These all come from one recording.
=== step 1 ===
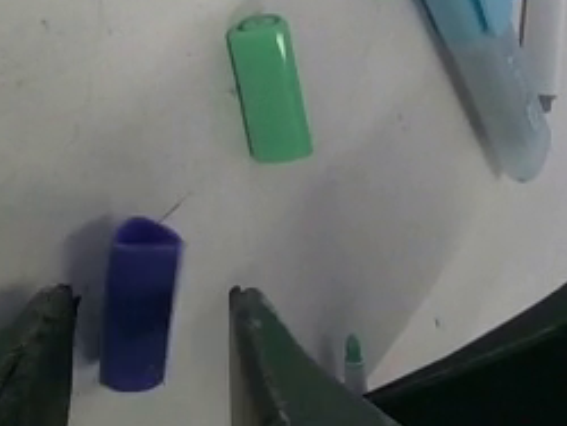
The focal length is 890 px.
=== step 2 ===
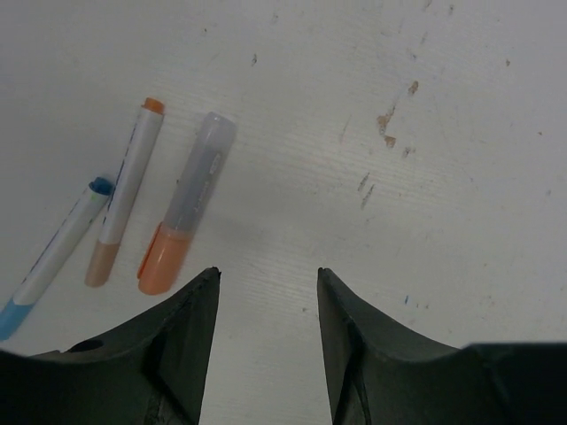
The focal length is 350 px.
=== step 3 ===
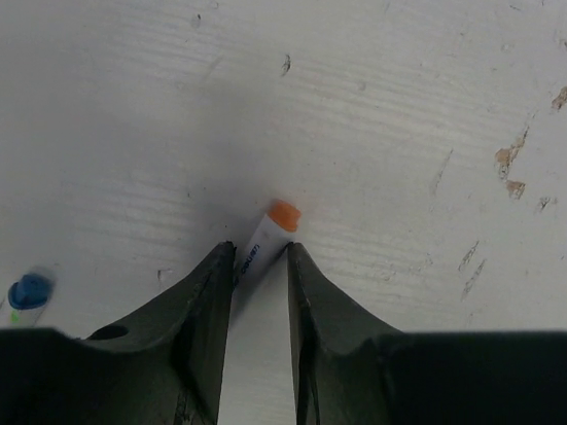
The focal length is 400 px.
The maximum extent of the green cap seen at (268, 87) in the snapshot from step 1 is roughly 0.032 metres.
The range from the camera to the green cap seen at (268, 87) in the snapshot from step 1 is 0.184 metres.
